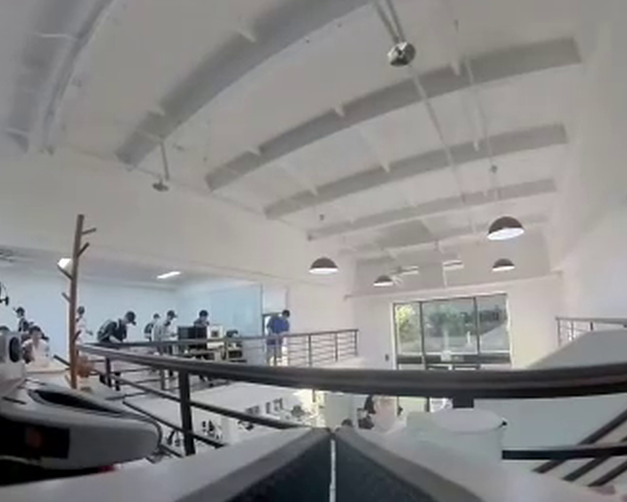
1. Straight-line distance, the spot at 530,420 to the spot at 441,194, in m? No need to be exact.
4.66
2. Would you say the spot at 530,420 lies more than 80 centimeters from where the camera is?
yes
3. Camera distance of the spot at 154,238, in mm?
4699
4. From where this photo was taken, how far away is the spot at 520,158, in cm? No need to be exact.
391
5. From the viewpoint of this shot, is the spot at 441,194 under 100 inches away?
no
